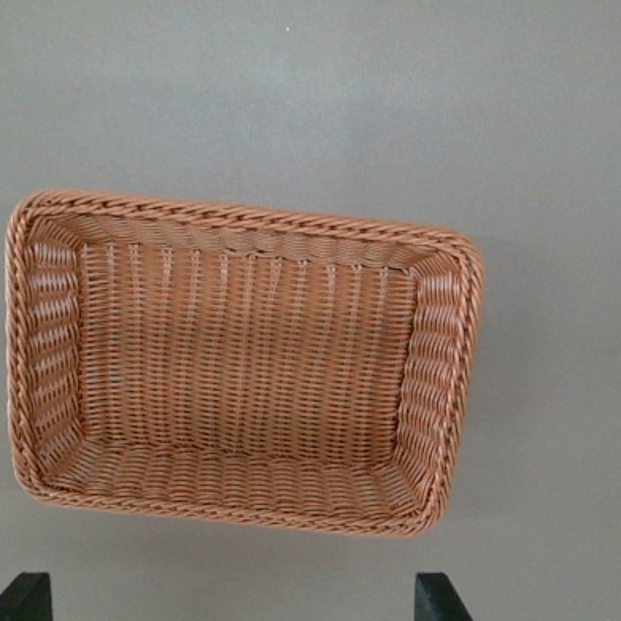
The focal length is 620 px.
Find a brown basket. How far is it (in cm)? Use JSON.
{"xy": [221, 362], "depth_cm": 51.8}
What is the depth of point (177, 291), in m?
0.50
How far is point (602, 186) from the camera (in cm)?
48.6
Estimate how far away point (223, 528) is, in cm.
56.0
